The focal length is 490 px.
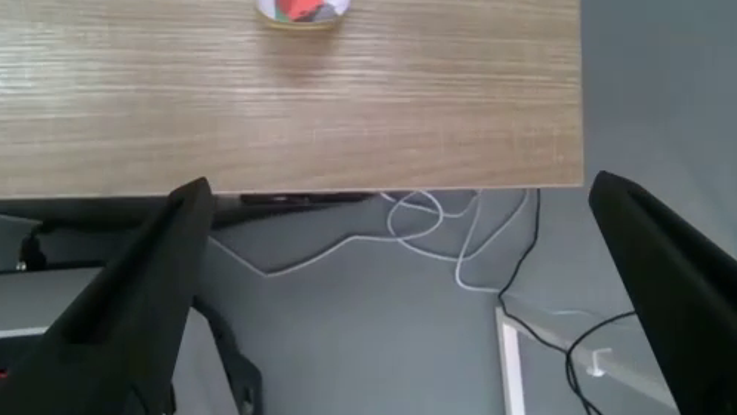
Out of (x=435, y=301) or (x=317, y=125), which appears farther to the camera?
(x=435, y=301)

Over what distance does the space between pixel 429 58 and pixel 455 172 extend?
79 mm

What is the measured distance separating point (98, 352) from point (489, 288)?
1067 mm

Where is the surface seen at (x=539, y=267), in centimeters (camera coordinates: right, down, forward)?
(39.2, 13.7, 110.0)

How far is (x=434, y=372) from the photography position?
106.0 centimetres

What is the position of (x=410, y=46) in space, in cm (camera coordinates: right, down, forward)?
(2.9, -10.7, 32.4)

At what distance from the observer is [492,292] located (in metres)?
1.082

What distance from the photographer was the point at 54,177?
283mm

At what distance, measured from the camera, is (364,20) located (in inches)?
12.51

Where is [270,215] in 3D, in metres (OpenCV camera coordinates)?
(-0.206, 0.017, 1.012)

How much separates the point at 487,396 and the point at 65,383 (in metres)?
1.133

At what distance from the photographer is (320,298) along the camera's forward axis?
3.359 feet

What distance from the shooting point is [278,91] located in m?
0.308

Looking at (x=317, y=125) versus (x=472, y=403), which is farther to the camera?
(x=472, y=403)

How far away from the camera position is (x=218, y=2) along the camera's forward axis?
0.988ft

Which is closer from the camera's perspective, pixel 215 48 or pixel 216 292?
pixel 215 48

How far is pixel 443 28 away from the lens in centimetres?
32.8

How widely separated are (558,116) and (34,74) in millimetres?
341

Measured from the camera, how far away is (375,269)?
1.043m

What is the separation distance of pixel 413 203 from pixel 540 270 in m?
0.335

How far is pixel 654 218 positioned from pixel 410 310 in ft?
3.220
